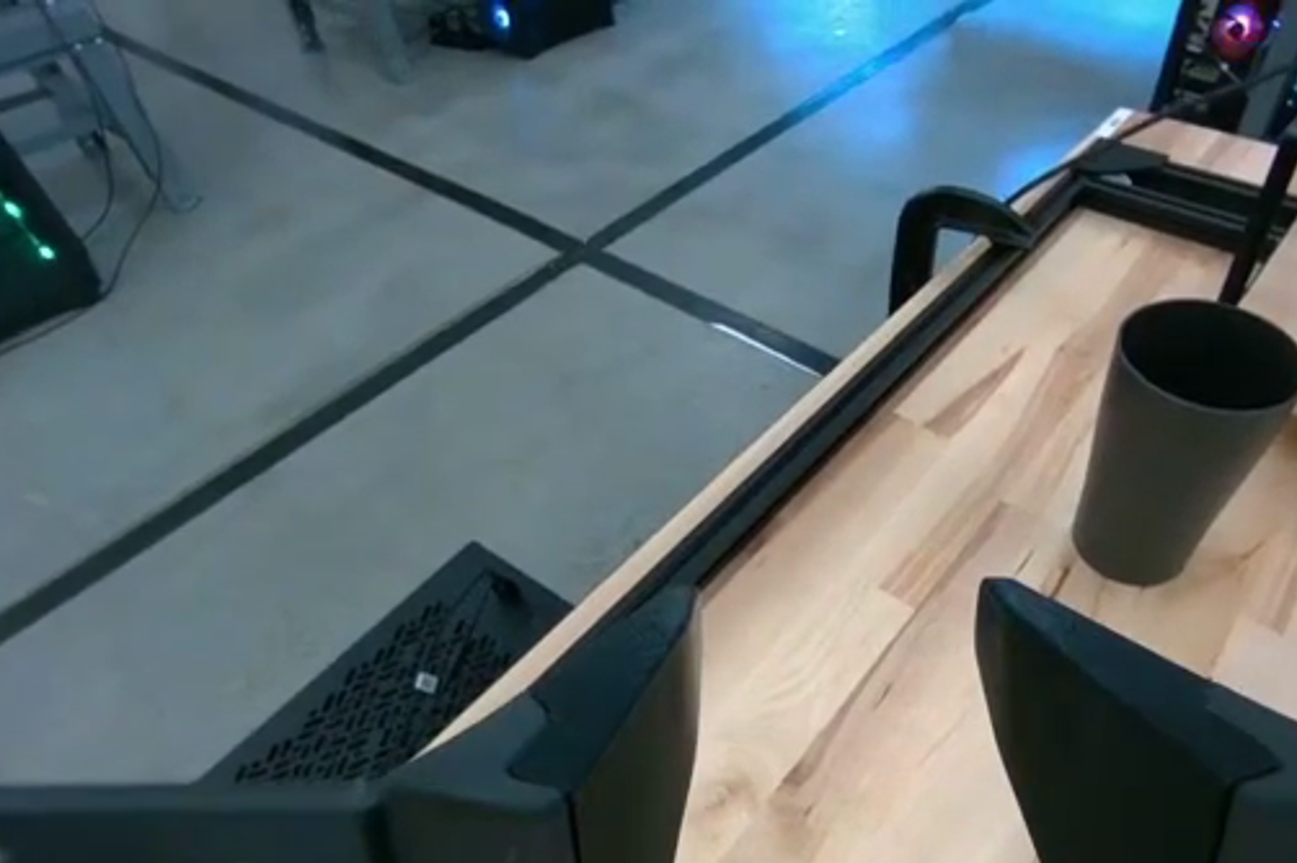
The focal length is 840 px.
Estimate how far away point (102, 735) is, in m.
1.34
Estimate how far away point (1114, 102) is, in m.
2.71
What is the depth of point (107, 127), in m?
2.41
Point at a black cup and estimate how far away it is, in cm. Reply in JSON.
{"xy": [1205, 378], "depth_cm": 40.2}
